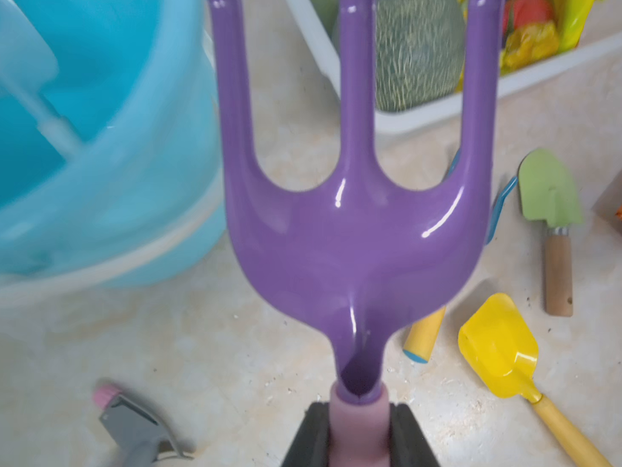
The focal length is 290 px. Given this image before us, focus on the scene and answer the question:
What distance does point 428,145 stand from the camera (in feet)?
1.013

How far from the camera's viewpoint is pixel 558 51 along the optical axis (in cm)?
22.6

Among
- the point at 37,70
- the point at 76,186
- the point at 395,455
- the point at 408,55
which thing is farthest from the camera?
the point at 408,55

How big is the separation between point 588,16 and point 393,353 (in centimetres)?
33.1

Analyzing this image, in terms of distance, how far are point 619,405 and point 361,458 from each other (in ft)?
1.205

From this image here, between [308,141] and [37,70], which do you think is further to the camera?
[308,141]

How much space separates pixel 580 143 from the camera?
0.316 meters

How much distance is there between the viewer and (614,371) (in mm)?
254

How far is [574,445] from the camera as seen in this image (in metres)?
0.220

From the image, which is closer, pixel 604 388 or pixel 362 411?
pixel 362 411

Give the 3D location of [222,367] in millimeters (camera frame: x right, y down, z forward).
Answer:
(-75, 110, 257)

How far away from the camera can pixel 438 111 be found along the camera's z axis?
207 mm

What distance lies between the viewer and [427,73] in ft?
0.717

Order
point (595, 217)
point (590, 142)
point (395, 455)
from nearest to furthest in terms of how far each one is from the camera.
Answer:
1. point (395, 455)
2. point (595, 217)
3. point (590, 142)

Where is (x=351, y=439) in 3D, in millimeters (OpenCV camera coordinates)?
(11, 51, 72)

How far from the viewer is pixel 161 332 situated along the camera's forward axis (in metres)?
0.263

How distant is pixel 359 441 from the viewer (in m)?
0.072

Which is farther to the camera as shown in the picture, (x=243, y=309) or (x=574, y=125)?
(x=574, y=125)

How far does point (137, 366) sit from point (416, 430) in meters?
0.258

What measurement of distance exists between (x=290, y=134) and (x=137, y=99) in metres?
0.210

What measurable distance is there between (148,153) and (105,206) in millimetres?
23

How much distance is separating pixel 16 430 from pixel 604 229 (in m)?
0.587

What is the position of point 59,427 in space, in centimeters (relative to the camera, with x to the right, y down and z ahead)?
(-19.5, 14.3, 24.7)
